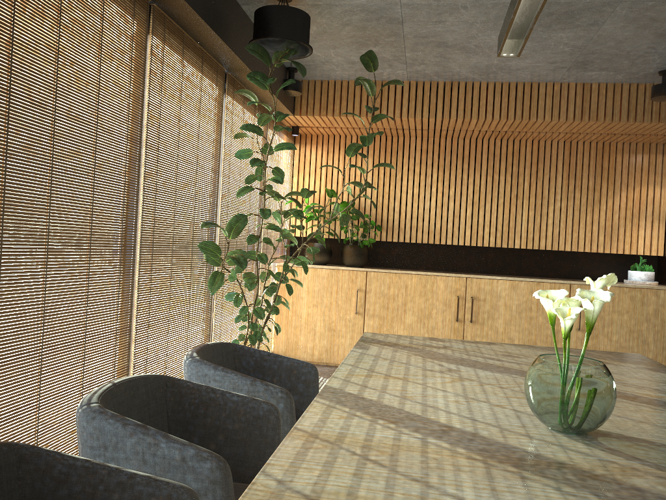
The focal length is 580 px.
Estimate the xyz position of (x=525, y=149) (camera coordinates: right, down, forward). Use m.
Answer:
(2.60, -1.36, 7.79)

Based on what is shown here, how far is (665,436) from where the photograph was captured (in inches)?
77.5

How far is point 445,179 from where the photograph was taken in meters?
7.75

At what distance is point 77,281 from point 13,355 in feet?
1.90

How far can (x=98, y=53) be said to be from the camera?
3.27 meters

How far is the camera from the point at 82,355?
10.8 feet

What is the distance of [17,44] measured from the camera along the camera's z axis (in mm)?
2637

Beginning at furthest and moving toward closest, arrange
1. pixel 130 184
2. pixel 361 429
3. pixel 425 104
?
pixel 425 104 > pixel 130 184 > pixel 361 429

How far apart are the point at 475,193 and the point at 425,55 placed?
2425 mm

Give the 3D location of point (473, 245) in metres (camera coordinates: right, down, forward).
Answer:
(1.88, -0.06, 7.68)

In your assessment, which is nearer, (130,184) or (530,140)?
(130,184)

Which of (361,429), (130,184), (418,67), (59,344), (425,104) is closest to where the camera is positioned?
(361,429)

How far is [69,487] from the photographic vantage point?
1.57 m

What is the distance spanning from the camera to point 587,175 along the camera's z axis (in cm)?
747

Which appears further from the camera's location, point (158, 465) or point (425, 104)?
point (425, 104)

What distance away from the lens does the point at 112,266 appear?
3809mm

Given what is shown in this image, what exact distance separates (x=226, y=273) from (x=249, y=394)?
296cm

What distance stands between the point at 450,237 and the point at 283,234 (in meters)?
2.73

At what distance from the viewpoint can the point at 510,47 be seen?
149 inches

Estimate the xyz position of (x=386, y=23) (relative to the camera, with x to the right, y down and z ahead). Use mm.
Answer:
(465, -1982, 5059)

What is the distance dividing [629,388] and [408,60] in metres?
4.26

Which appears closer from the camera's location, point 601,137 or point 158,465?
point 158,465

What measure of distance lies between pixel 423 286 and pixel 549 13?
11.5 ft
